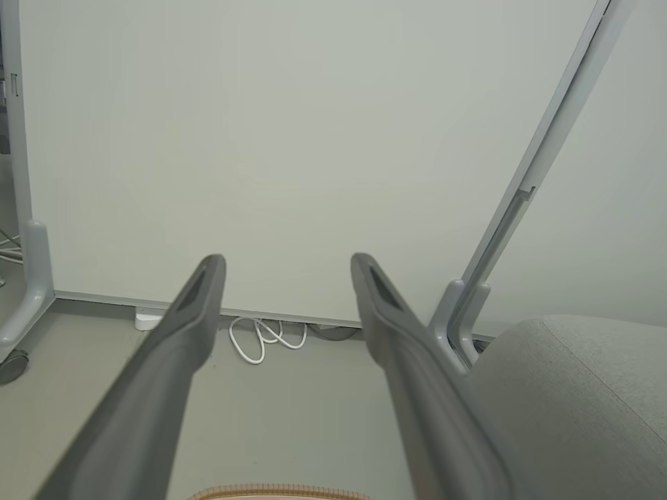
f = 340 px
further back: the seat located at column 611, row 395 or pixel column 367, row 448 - pixel column 367, row 448
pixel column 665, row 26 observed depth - 26.1 inches
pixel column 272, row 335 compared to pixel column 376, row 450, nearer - pixel column 376, row 450
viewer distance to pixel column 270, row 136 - 24.5 inches
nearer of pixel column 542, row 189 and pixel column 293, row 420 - pixel column 293, row 420
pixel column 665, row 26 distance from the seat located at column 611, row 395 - 28.0 inches
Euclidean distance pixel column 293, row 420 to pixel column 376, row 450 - 6.7 inches
